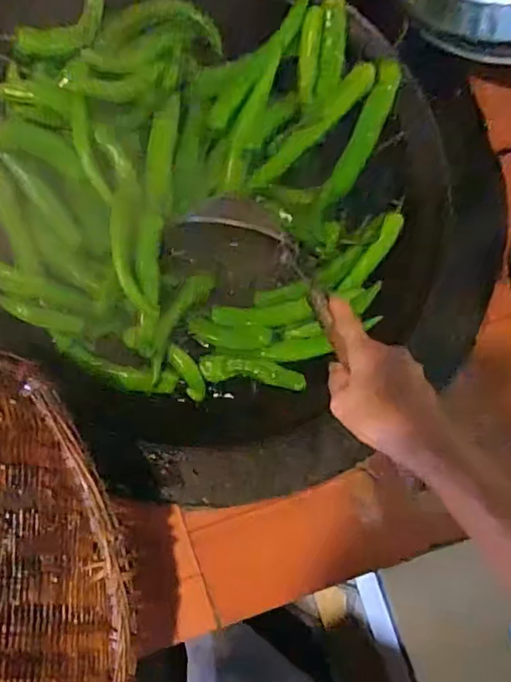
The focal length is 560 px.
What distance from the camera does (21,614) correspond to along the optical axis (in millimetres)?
463

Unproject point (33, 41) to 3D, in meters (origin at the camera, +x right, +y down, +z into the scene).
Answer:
(-0.238, -0.296, 0.643)

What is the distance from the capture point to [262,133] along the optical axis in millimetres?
684

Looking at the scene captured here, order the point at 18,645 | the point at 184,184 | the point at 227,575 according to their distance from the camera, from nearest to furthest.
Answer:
the point at 18,645 → the point at 227,575 → the point at 184,184

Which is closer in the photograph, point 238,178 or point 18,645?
point 18,645

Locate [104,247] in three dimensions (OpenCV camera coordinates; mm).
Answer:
(-165, -91, 616)

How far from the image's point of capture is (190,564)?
53.3 centimetres

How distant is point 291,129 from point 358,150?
0.248 ft

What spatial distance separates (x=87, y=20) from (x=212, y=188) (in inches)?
8.35

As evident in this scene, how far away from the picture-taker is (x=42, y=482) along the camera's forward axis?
502 mm

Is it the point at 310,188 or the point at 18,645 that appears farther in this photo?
the point at 310,188

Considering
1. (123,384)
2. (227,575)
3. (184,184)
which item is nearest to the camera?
(227,575)

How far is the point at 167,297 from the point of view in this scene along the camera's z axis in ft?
2.067

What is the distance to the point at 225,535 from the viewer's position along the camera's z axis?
55.1 cm

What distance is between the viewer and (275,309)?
0.664 metres

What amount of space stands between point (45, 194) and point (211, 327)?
22.0 centimetres

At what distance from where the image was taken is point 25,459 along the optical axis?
0.502 m

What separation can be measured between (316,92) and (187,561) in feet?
1.696

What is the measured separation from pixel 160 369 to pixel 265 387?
11.6cm

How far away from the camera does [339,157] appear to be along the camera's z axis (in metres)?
0.703

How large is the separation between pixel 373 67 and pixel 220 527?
50.5cm

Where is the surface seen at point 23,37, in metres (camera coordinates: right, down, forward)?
(-0.248, -0.300, 0.640)
